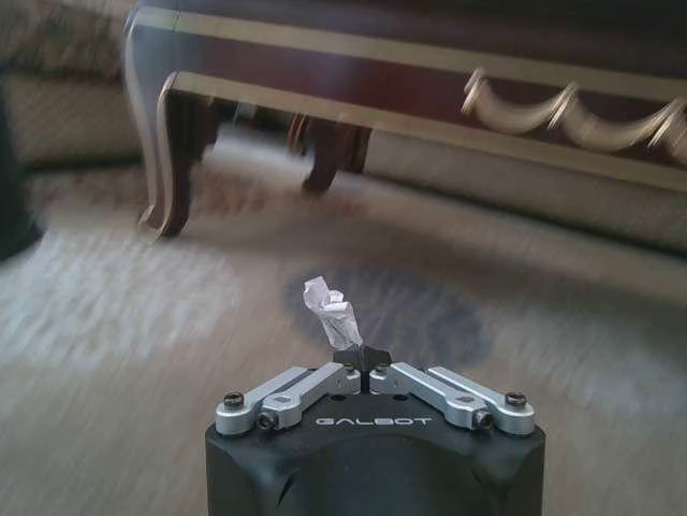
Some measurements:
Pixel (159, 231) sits eight hundred sixty-two millimetres from the camera.
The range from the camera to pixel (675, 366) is seven hundred forty-six millimetres.
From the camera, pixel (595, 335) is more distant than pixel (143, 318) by two hundred seven millimetres.
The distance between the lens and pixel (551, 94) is four hundred ninety-six millimetres.
